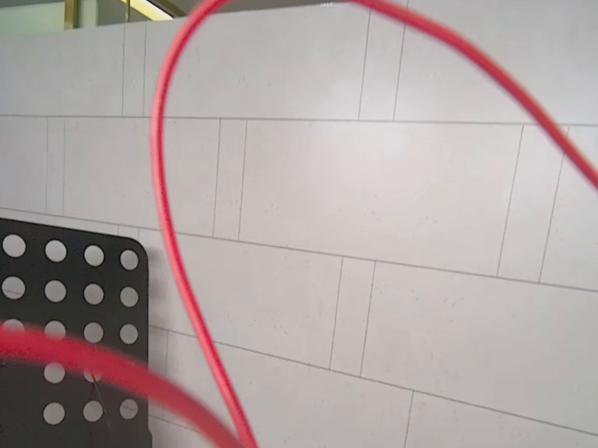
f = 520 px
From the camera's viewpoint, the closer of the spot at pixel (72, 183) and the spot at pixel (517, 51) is the spot at pixel (517, 51).
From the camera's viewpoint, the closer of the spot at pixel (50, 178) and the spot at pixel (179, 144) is the spot at pixel (179, 144).
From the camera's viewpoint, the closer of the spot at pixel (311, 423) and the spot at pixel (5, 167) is the spot at pixel (311, 423).
